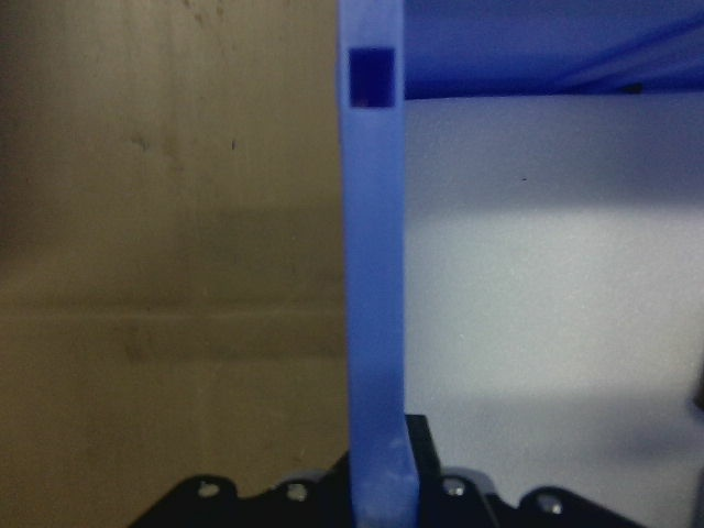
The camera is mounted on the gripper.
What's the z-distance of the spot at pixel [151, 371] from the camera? 0.371 meters.
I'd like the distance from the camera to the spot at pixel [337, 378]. 0.376 meters.
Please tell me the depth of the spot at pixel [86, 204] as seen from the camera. 0.344 meters.
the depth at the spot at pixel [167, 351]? 0.368 meters.
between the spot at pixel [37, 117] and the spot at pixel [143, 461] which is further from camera The spot at pixel [143, 461].
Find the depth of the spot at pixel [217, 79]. 0.329 meters.
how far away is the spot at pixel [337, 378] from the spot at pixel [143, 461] 0.162 meters.
